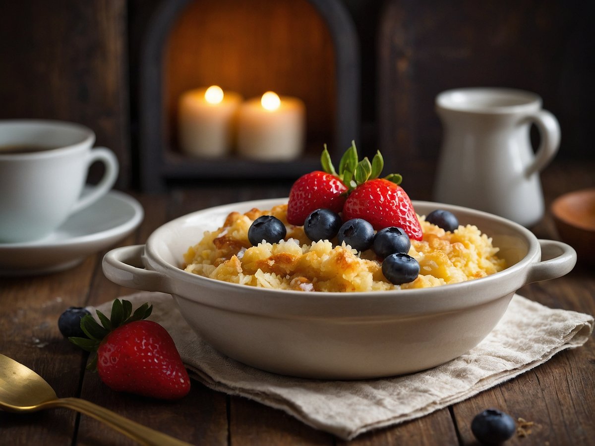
Measured from the camera, the white ceramic pitcher is 770 mm away.
Depth-wise, point x=7, y=20 exceeds the blueberry seen at x=267, y=230 by 293 mm.
In this image, the depth of the fresh strawberry seen at x=134, y=353 is roughly 505 mm.
The segment joining the beige linen napkin seen at x=381, y=395 and the dish handle seen at x=133, y=270 has a length of 122 mm.
In this photo, of point x=553, y=72 and the beige linen napkin, the one closer to the camera is the beige linen napkin.
In this photo, of point x=411, y=25 and the dish handle seen at x=133, y=270, the more distant one is point x=411, y=25.
